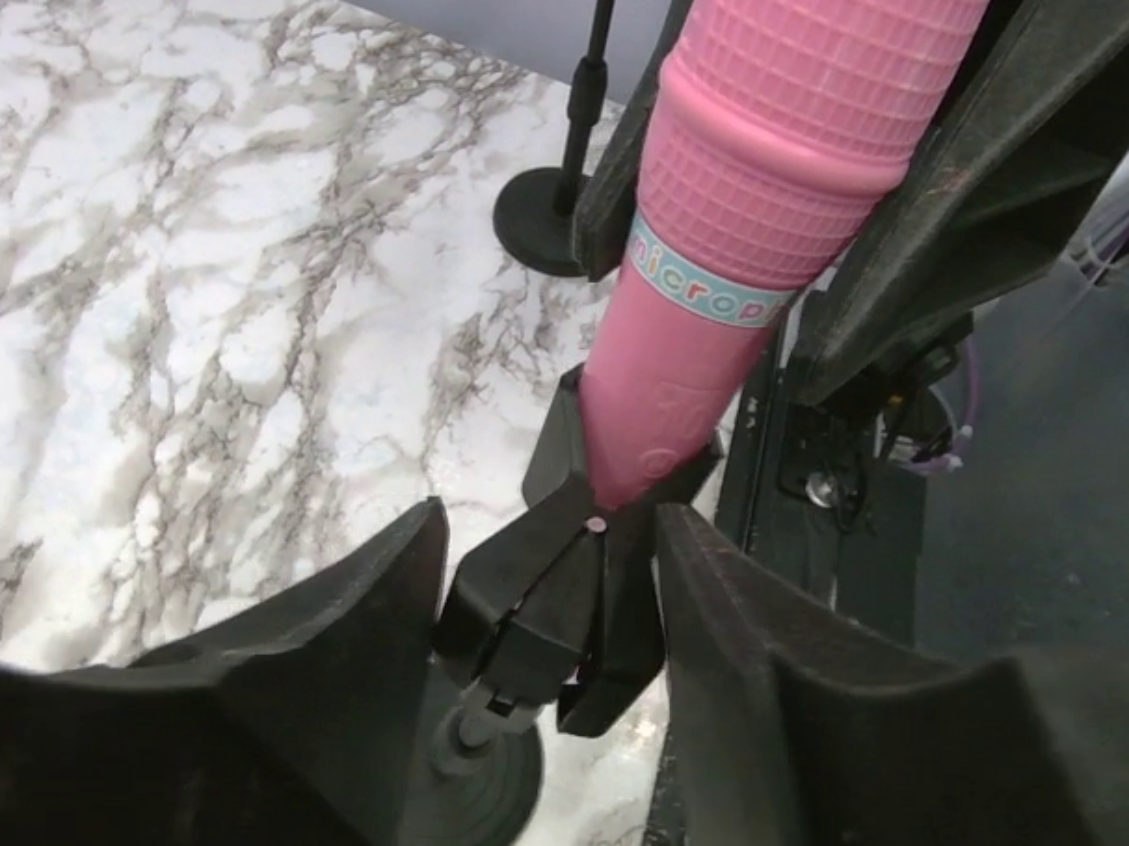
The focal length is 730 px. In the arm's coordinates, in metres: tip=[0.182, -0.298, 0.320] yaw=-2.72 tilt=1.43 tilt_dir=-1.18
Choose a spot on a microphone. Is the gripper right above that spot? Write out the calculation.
Microphone: pixel (802, 84)
Where the gripper would land: (555, 524)
Offset right in the picture ≈ 0.023 m
Offset up in the picture ≈ 0.035 m
Picture right, in the arm's axes = (cos(yaw), sin(yaw)) = (cos(-2.72), sin(-2.72)) = (-0.912, -0.409)
Picture up, in the arm's axes = (-sin(yaw), cos(yaw)) = (0.409, -0.912)
Move = offset right · picture right + offset up · picture up = 0.023 · (-0.912, -0.409) + 0.035 · (0.409, -0.912) = (-0.007, -0.041) m
Goal = tip + move = (0.182, -0.298) + (-0.007, -0.041) = (0.175, -0.339) m
Length of the move = √((-0.007)² + (-0.041)²) = 0.042 m
Lined up (within 0.02 m)? 0.042 ≥ 0.02, so no
